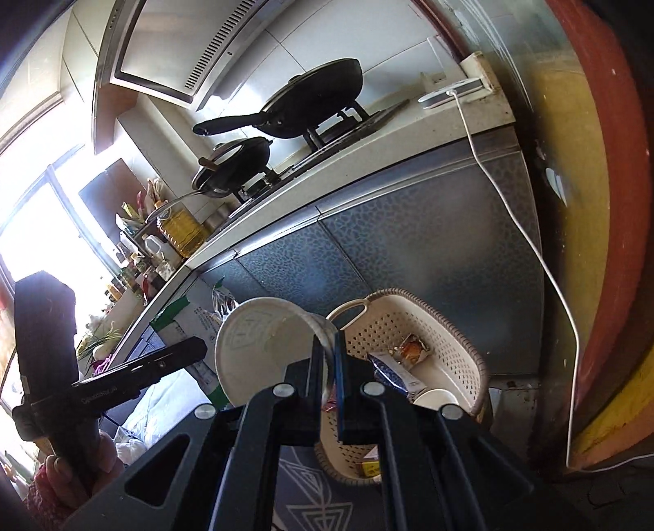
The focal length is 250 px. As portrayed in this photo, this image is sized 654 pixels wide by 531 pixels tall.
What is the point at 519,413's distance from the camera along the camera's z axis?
0.503 metres

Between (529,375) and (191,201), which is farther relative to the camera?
(191,201)

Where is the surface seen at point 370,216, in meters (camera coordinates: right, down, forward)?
(0.069, -0.104, 0.407)

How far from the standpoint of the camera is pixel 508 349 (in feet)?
1.570

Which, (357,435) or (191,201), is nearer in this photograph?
(357,435)

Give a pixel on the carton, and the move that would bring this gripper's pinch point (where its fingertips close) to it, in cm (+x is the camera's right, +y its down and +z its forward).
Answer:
(191, 322), offset (-10.4, -0.4, 3.7)

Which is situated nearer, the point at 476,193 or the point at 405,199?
the point at 476,193

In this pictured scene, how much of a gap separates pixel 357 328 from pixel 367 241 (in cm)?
16.0

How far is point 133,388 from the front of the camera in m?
0.101

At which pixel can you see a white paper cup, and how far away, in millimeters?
[261,351], 142 millimeters

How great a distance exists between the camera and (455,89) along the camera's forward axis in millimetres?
215

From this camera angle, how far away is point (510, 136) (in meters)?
0.209

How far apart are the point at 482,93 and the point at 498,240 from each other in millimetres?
219

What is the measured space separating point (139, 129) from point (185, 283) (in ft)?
3.249

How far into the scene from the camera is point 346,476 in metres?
0.214

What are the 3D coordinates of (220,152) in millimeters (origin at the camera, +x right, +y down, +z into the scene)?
(-327, -382, 639)

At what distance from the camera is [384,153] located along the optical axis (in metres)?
0.295

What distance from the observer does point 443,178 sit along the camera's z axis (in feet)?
0.979

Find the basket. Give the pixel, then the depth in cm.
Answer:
(445, 326), 29.5 cm

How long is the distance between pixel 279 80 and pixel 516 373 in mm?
1277
